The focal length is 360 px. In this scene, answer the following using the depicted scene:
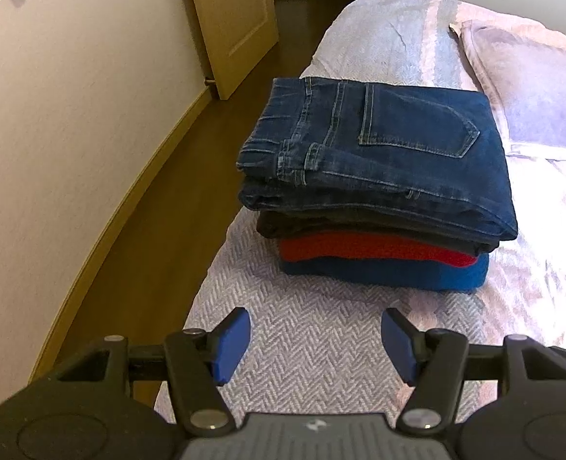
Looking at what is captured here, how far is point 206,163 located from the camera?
1575 millimetres

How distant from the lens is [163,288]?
1228mm

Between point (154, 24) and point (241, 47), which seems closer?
point (154, 24)

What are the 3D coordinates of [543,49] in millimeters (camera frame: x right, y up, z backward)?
(623, 447, -631)

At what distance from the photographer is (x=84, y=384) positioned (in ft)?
0.216

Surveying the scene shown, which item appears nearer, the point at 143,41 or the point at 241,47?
the point at 143,41

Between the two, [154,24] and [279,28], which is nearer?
[154,24]

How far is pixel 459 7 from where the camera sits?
0.924 meters

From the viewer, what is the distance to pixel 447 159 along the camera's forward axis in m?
0.333

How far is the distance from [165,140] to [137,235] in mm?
493

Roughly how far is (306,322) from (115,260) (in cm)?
115.8

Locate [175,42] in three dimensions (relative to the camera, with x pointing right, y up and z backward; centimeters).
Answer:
(-52.5, 88.1, -150.4)

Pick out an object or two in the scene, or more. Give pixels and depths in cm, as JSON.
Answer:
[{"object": "blue garment", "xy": [386, 272], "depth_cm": 42.3}, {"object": "red garment", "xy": [372, 250], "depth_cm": 39.8}]

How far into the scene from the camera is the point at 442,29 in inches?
31.54

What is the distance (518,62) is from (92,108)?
4.363ft

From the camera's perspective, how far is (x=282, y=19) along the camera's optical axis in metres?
2.509

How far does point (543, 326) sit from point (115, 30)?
1.542 metres

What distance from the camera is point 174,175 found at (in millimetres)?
1565
